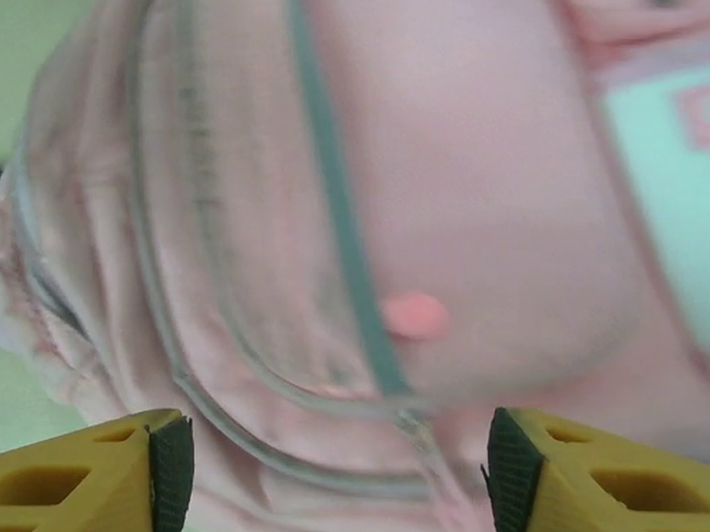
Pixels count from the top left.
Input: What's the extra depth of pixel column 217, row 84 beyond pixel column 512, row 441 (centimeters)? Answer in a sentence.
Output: The depth of pixel column 217, row 84 minus the depth of pixel column 512, row 441 comes out to 12.4 cm.
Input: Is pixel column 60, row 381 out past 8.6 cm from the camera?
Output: Yes.
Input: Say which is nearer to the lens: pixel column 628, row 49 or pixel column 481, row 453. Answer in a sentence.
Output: Between pixel column 628, row 49 and pixel column 481, row 453, the one that comes first in depth is pixel column 481, row 453.
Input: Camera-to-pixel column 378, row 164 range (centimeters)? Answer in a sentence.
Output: From the look of it, pixel column 378, row 164 is 19.7 cm from the camera.
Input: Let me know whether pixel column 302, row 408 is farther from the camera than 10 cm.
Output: Yes.
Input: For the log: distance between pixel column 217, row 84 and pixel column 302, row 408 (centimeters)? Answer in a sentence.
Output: The distance of pixel column 217, row 84 from pixel column 302, row 408 is about 12.6 cm.
